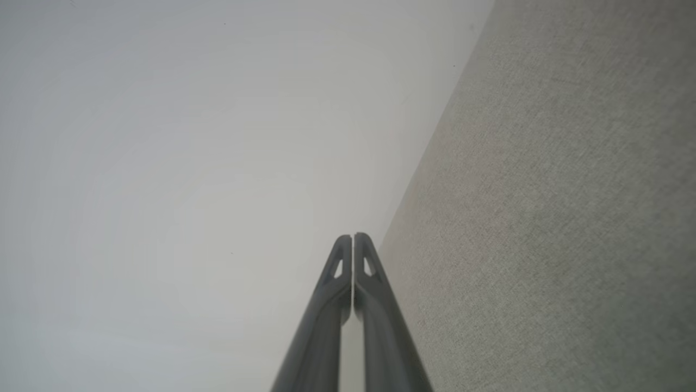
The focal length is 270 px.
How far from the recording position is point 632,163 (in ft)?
0.430

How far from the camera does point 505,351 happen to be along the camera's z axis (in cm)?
17.8

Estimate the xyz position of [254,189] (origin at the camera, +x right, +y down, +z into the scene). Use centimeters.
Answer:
(-21.1, -1.0, 61.2)

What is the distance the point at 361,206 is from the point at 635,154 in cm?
56.0

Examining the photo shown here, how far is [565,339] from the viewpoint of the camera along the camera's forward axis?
145mm

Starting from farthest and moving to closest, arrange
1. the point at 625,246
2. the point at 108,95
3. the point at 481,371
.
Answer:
the point at 108,95 → the point at 481,371 → the point at 625,246

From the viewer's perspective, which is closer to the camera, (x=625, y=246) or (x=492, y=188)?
(x=625, y=246)

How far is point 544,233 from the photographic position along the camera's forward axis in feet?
0.563

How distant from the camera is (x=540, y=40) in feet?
0.709

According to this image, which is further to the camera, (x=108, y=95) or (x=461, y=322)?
(x=108, y=95)

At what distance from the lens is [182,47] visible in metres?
0.480

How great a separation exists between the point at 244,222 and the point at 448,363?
21.18 inches

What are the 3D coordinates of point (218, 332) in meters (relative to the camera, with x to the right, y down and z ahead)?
(-0.391, 0.421, 0.805)

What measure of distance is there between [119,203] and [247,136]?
0.338 m

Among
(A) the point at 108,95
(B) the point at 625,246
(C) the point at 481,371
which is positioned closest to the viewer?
(B) the point at 625,246

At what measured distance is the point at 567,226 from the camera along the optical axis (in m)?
0.158

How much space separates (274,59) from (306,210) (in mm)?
333

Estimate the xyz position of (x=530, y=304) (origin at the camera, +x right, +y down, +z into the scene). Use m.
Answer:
(0.117, 0.070, 0.169)

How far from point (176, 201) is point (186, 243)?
112 mm

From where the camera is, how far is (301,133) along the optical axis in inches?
22.77

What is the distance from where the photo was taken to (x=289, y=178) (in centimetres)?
60.9

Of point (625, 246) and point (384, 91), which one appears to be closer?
point (625, 246)

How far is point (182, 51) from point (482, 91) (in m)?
0.511
